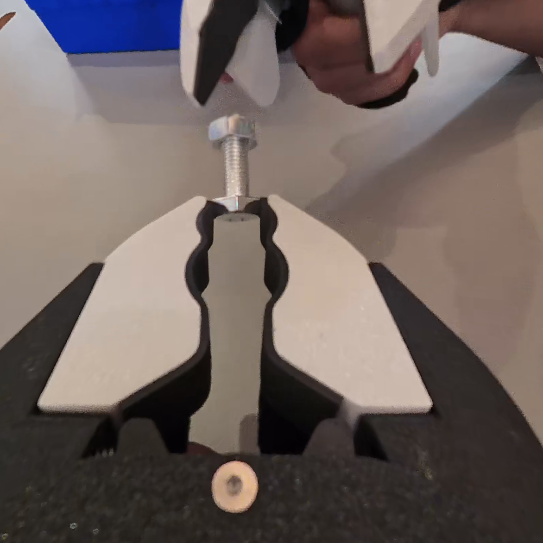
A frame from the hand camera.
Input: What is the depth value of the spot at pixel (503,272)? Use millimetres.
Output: Looks like 210 millimetres.
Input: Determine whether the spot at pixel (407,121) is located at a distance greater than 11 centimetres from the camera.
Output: Yes
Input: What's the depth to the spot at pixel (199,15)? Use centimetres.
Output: Approximately 10.4 centimetres.
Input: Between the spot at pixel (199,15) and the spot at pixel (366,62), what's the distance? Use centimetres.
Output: 5.7 centimetres
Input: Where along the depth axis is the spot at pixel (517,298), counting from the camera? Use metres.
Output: Close to 0.203 metres.
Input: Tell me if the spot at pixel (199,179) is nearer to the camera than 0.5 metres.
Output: Yes
